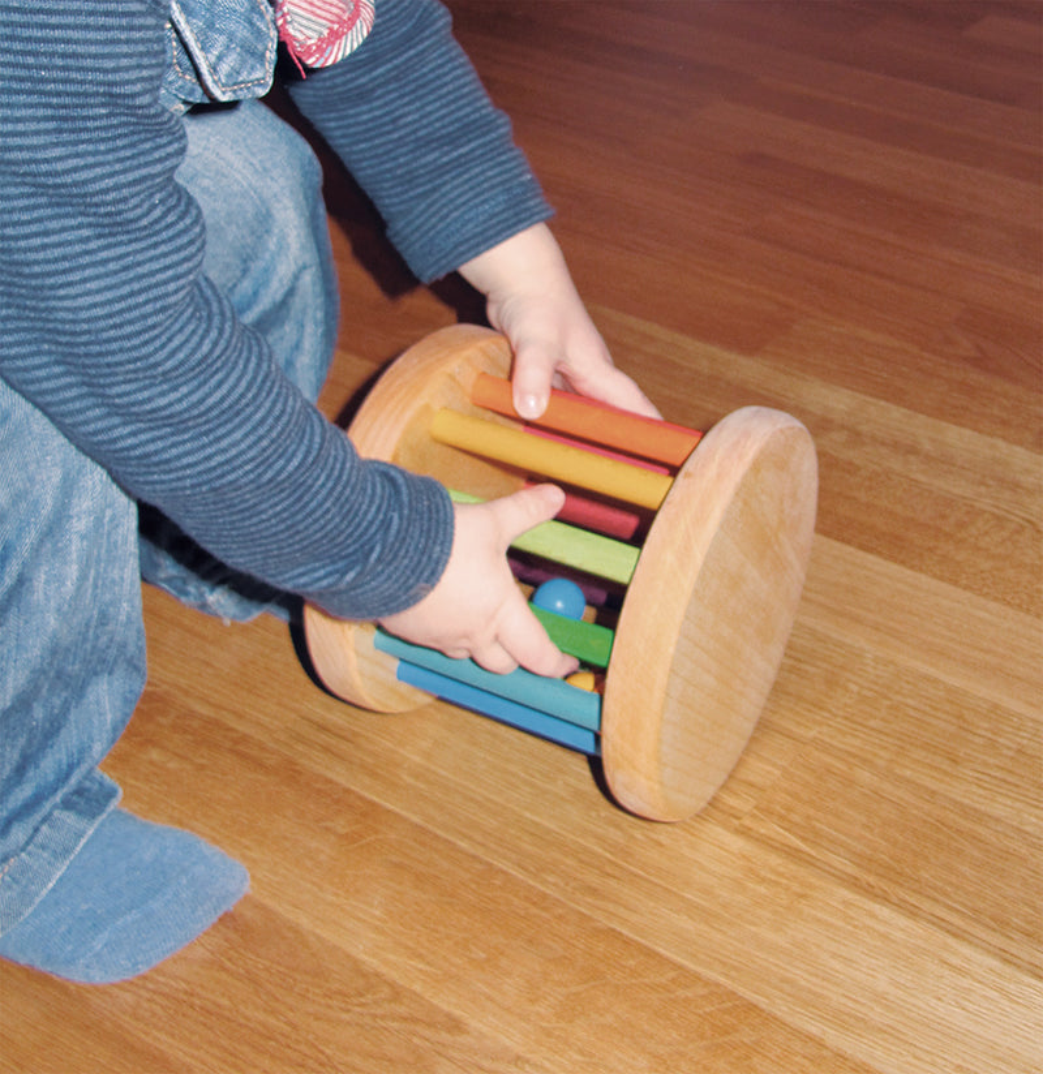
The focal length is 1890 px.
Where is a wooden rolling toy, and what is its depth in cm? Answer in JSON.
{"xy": [630, 561], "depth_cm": 68.5}
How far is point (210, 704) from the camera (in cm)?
77.9
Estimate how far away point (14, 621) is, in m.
0.674
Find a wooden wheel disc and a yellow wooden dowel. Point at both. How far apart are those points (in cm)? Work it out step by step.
Wooden wheel disc: pixel (707, 614), depth ≈ 65.4 cm
Yellow wooden dowel: pixel (550, 459), depth ≈ 69.2 cm
Offset across the image ≈ 7.7 cm
Depth offset = 69.2 − 65.4 = 3.8 cm
Total distance = √(offset across the image² + depth offset²) = √(7.7² + 3.8²) = 8.6 cm
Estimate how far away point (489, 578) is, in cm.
64.8
